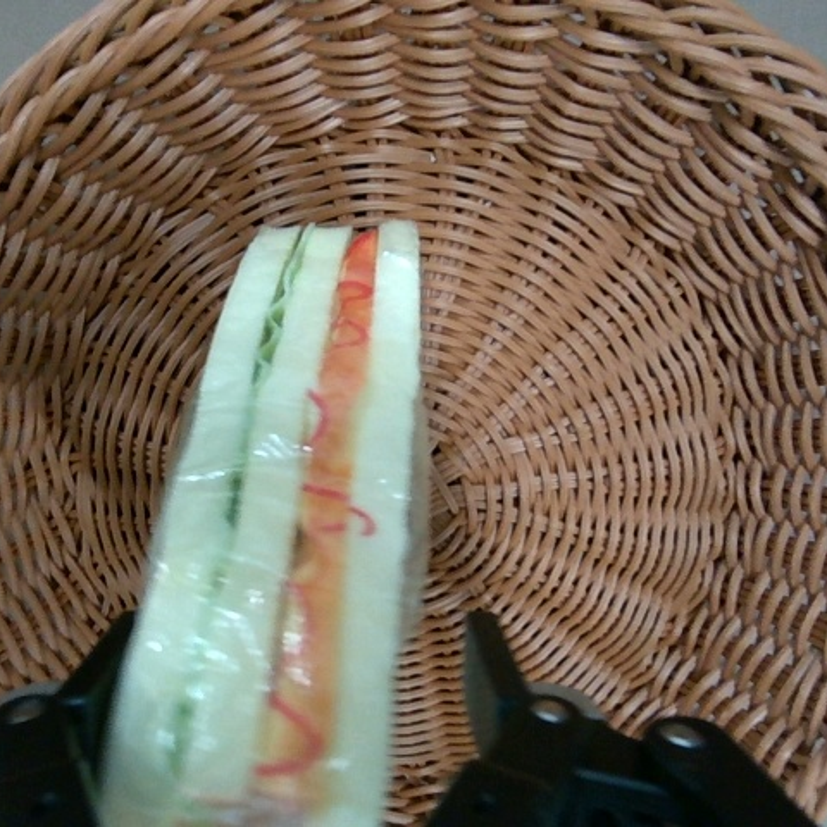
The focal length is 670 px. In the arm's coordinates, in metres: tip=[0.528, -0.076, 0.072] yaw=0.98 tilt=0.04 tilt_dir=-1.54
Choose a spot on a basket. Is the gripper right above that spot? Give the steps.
Basket: at (634, 345)
Spot straight below the gripper: (313, 636)
Gap right in the picture: about 0.094 m
Gap up in the picture: about 0.066 m
Picture right, in the arm's axes = (cos(yaw), sin(yaw)) = (cos(0.98), sin(0.98)) = (0.557, 0.830)
Picture up, in the arm's axes = (-sin(yaw), cos(yaw)) = (-0.830, 0.557)
Move = gap right * picture right + gap up * picture up = 0.094 * (0.557, 0.830) + 0.066 * (-0.830, 0.557) = (-0.002, 0.115) m
New position = tip + move = (0.528, -0.076) + (-0.002, 0.115) = (0.526, 0.039) m
Distance to move = sqrt((-0.002)^2 + 0.115^2) = 0.115 m
Lined up (within 0.02 m)? 0.115 >= 0.02, so no
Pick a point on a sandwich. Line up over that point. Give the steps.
Sandwich: at (292, 552)
Spot straight below the gripper: (313, 636)
Gap right in the picture: about -0.001 m
Gap up in the picture: about 0.033 m
Picture right, in the arm's axes = (cos(yaw), sin(yaw)) = (cos(0.98), sin(0.98)) = (0.557, 0.830)
Picture up, in the arm's axes = (-sin(yaw), cos(yaw)) = (-0.830, 0.557)
Move = gap right * picture right + gap up * picture up = -0.001 * (0.557, 0.830) + 0.033 * (-0.830, 0.557) = (-0.028, 0.018) m
New position = tip + move = (0.528, -0.076) + (-0.028, 0.018) = (0.500, -0.058) m
Distance to move = sqrt((-0.028)^2 + 0.018^2) = 0.033 m
Lined up already (within 0.02 m)? 0.033 >= 0.02, so no
